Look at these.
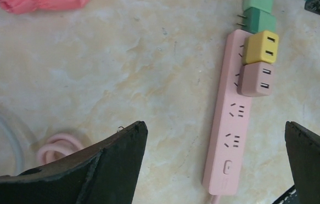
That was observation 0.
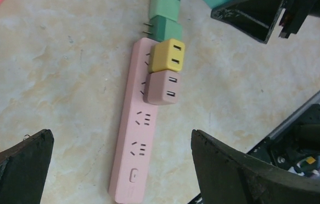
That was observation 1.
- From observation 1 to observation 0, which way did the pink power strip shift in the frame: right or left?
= right
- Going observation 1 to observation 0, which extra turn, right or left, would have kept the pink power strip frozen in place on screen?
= right
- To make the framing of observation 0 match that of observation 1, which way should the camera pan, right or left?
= right
